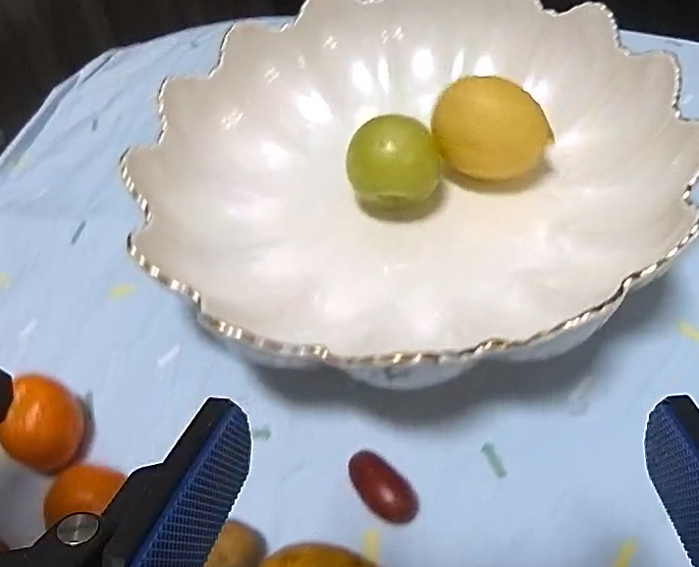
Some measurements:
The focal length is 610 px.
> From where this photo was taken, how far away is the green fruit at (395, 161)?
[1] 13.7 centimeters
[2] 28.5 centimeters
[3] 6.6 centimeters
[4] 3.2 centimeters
2
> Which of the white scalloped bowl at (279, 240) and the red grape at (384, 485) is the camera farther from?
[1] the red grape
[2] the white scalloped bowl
2
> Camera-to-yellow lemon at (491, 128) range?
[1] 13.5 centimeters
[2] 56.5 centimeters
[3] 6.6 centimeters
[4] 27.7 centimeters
4
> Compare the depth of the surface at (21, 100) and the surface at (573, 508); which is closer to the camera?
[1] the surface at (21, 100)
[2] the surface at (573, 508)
2
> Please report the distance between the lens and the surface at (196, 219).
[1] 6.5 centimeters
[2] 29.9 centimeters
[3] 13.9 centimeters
2
